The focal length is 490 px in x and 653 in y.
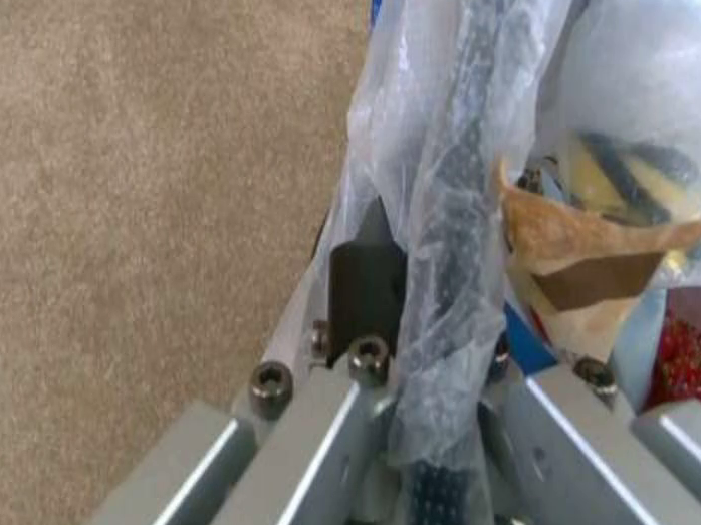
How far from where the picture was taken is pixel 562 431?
0.079 m

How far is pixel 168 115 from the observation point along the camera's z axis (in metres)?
0.484

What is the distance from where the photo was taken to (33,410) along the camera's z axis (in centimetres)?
40.4

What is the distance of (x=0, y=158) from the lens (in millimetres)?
444

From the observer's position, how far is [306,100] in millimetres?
516

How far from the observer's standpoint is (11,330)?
0.412 metres

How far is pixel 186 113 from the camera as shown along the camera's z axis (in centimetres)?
48.8

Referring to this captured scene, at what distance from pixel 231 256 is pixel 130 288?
0.091 metres

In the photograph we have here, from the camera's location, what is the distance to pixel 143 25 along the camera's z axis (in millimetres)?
504

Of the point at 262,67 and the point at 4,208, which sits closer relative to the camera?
the point at 4,208

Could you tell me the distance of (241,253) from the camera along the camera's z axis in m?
0.463

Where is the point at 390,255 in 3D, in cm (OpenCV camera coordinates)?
(1.0, -0.1, 12.1)

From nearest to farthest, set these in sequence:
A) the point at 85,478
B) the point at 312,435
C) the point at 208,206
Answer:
the point at 312,435, the point at 85,478, the point at 208,206

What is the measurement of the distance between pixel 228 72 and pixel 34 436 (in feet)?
1.013

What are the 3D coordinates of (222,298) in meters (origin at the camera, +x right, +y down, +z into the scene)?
(-0.118, 0.024, 0.449)

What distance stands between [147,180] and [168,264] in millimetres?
68

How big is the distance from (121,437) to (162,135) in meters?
0.216

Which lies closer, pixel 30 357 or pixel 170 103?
pixel 30 357

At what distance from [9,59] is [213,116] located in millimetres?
203

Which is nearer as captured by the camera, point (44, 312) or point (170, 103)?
point (44, 312)

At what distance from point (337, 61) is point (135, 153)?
224 mm

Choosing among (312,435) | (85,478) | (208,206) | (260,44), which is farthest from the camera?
(260,44)

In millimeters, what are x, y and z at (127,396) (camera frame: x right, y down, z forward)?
(-191, 85, 417)
